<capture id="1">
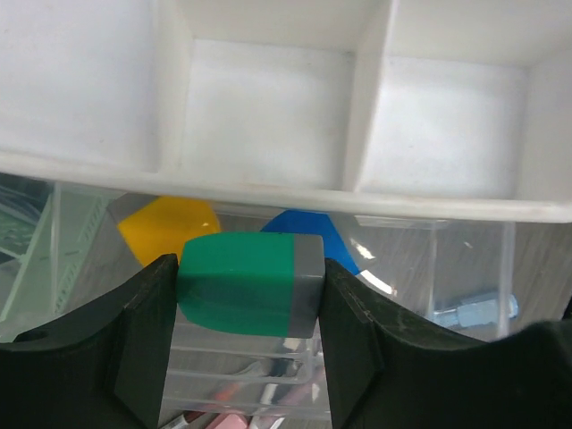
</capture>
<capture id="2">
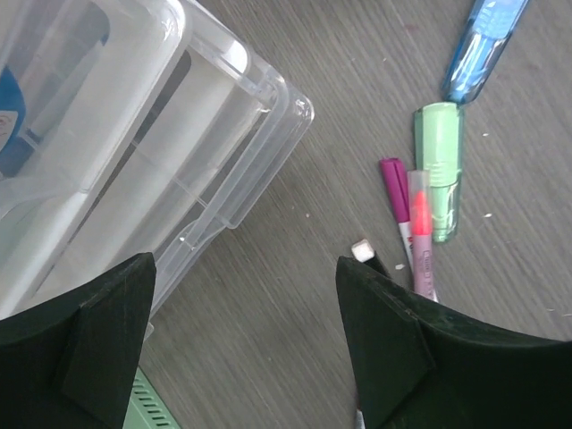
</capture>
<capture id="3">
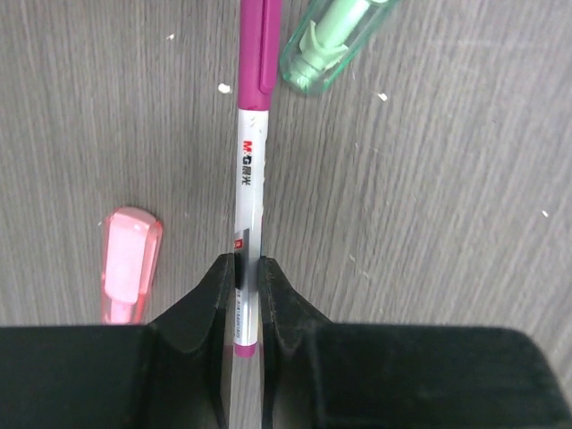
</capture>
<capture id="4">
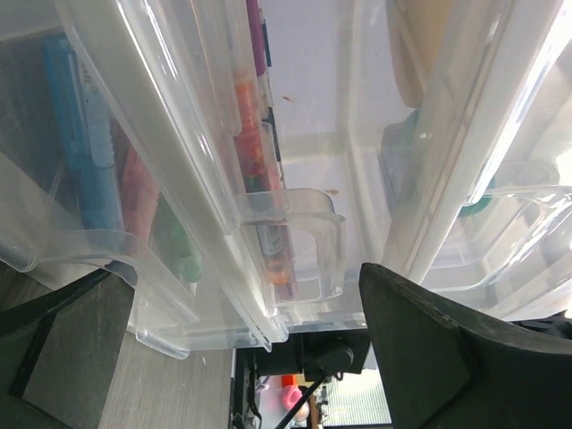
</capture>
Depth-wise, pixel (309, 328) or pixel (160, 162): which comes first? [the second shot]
Pixel (160, 162)

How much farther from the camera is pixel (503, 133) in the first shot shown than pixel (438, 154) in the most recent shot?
39 mm

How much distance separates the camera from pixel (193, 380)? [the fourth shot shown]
283 mm

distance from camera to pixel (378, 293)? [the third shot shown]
182 mm

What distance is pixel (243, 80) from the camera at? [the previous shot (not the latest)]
124 mm

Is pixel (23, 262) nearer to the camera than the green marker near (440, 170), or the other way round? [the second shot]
Pixel (23, 262)

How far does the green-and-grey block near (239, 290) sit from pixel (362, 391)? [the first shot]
55 mm

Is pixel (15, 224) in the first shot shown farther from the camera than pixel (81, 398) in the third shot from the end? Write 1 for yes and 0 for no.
1

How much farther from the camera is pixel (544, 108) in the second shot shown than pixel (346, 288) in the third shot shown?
53 mm

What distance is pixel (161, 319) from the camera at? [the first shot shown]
117 mm

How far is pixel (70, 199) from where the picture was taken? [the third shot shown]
188 mm

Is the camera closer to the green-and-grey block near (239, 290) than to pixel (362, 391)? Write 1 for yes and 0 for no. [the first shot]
0

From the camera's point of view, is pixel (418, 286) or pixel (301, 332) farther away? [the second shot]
Pixel (301, 332)

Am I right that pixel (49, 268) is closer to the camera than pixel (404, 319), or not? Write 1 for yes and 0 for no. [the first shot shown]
0

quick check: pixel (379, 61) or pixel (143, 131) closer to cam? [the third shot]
Pixel (379, 61)

